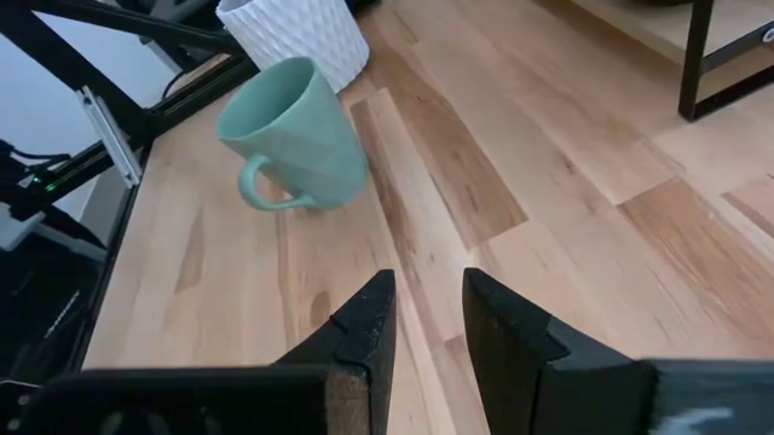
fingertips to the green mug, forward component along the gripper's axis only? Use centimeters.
17.0 cm.
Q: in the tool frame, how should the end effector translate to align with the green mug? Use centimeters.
Left 8.4 cm / up 2.5 cm.
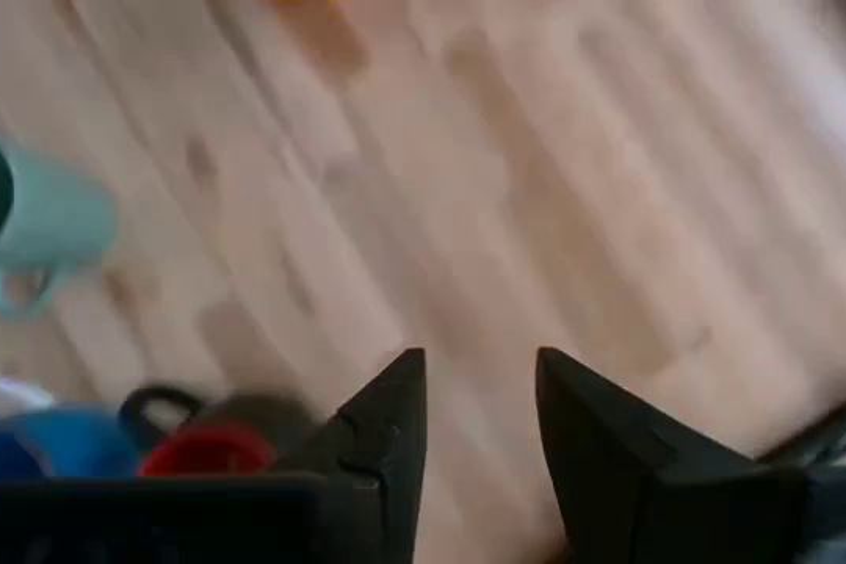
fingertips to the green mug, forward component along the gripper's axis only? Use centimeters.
19.2 cm.
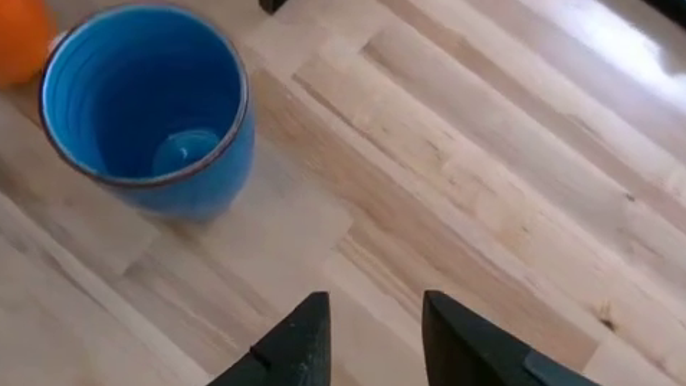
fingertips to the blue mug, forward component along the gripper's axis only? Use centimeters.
17.2 cm.
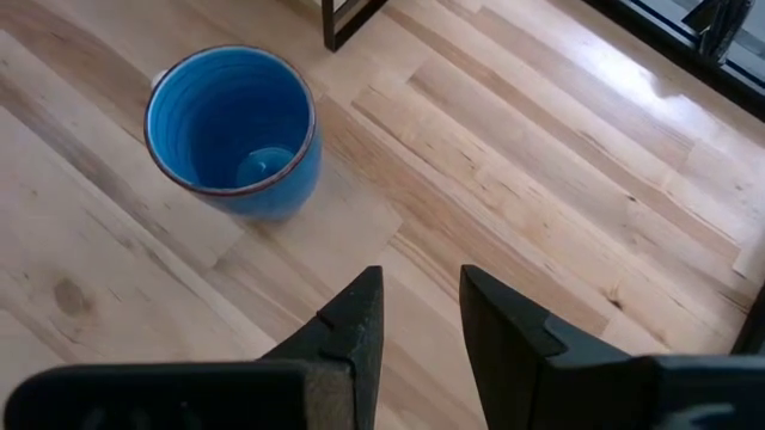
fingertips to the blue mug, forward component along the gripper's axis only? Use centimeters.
16.8 cm.
